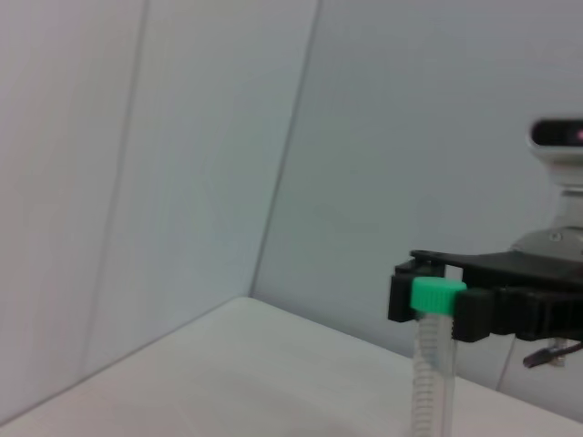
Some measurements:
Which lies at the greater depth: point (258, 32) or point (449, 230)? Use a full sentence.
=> Measured from the camera, the farther of point (258, 32) and point (449, 230) is point (449, 230).
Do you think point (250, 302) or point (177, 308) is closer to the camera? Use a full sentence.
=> Between point (250, 302) and point (177, 308), the one more in the foreground is point (177, 308).
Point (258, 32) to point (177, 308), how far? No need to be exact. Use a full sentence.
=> As the crow flies, point (258, 32) to point (177, 308) is 35 cm.
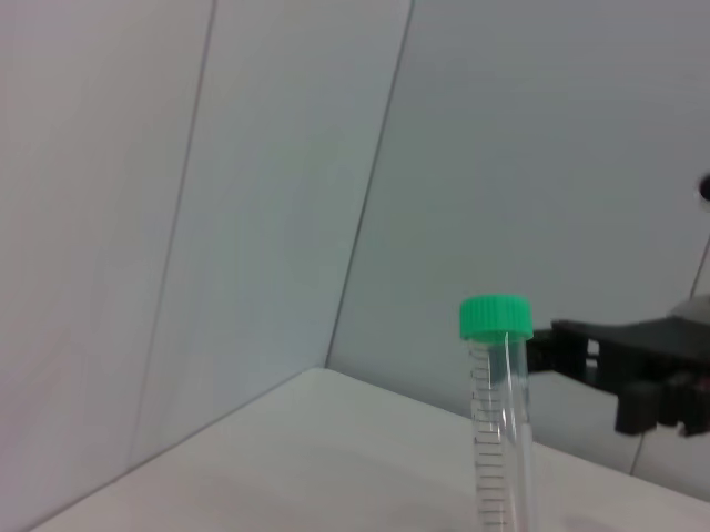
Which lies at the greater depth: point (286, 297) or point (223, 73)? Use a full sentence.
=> Measured from the camera, the farther of point (286, 297) and point (223, 73) is point (286, 297).
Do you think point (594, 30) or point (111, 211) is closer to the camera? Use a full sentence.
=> Between point (594, 30) and point (111, 211), the one more in the foreground is point (111, 211).
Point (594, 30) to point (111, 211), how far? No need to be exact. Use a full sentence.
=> As the crow flies, point (594, 30) to point (111, 211) is 59 cm.
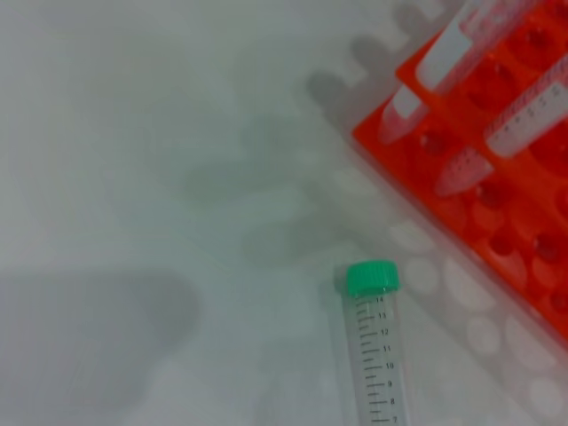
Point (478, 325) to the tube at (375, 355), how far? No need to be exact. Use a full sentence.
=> As the crow flies, point (478, 325) to the tube at (375, 355) is 5 cm.
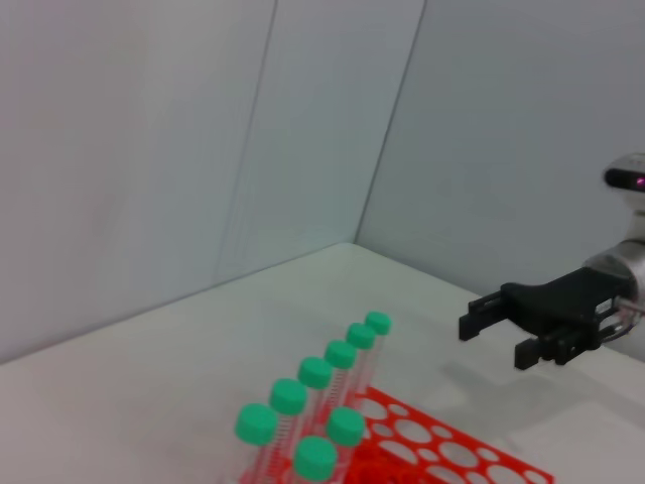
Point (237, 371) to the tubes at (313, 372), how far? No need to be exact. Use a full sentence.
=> As the crow flies, point (237, 371) to the tubes at (313, 372) is 21 cm.
